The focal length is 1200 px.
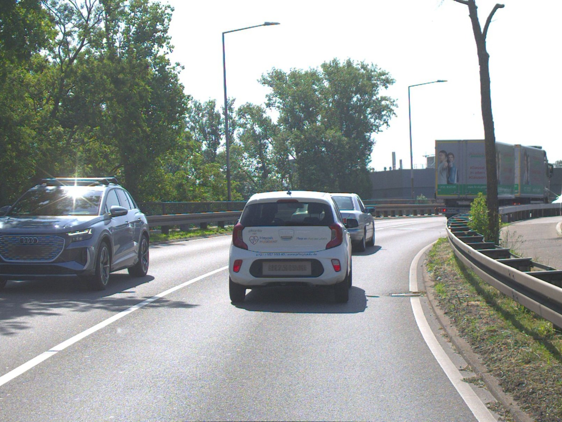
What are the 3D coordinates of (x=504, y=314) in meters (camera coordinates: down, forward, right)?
(1.09, 12.86, 2.39)

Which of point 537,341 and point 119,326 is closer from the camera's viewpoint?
point 537,341

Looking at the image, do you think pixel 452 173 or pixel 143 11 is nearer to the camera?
pixel 143 11

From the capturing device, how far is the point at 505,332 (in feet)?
37.4

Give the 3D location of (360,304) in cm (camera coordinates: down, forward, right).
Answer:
(120, 1567, 103)

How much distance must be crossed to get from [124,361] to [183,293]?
674cm

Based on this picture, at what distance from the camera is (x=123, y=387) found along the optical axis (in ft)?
30.8

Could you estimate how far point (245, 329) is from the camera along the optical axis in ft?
42.9

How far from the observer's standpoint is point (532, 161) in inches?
2375

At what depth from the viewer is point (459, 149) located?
53604 millimetres

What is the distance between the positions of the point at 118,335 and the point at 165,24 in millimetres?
33865

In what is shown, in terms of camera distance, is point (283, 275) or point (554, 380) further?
point (283, 275)

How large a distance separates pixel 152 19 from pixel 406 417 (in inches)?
1511

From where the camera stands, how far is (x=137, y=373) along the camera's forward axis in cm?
1001

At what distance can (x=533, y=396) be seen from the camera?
828 cm

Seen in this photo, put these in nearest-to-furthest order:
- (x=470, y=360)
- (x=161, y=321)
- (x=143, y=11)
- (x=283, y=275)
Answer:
(x=470, y=360) < (x=161, y=321) < (x=283, y=275) < (x=143, y=11)

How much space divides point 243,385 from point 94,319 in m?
4.97

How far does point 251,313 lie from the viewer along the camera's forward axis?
581 inches

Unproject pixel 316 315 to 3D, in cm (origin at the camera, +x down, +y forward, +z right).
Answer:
(126, 1458, 43)

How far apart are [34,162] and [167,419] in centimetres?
2783

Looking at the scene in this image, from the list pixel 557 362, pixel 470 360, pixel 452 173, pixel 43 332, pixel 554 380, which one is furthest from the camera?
pixel 452 173

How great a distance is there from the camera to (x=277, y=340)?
40.5ft

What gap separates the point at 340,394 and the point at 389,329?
13.9 ft
